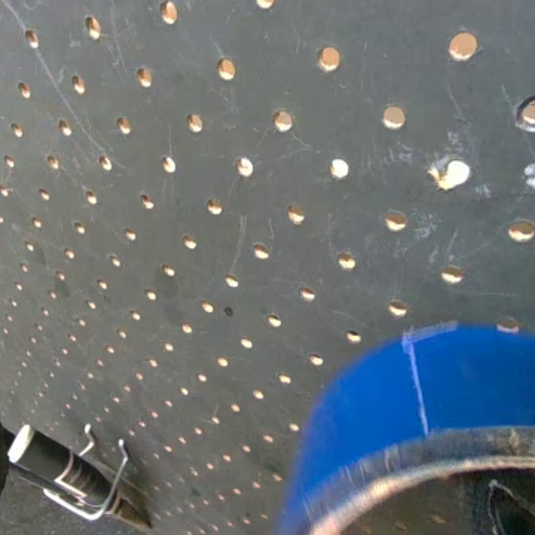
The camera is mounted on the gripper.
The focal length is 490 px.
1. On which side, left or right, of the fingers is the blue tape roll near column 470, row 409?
right
